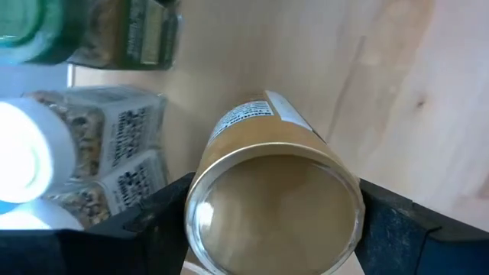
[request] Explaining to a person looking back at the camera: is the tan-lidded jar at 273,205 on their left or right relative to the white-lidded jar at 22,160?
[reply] left
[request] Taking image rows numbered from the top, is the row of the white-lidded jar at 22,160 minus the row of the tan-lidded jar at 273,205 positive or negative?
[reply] negative
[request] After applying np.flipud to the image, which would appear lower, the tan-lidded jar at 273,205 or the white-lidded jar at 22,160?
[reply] the white-lidded jar
